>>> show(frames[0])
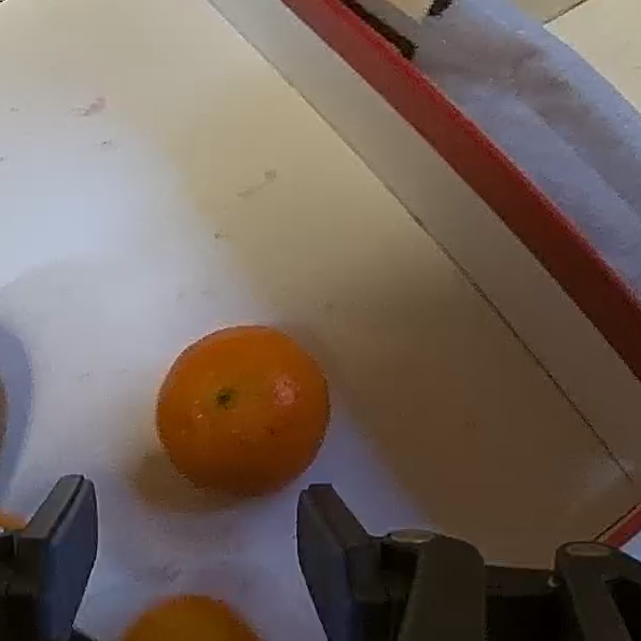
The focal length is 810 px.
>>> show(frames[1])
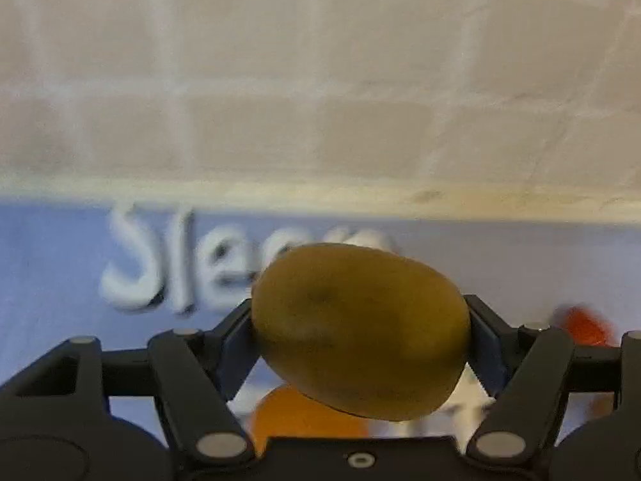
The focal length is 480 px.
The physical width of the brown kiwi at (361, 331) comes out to 6 cm.
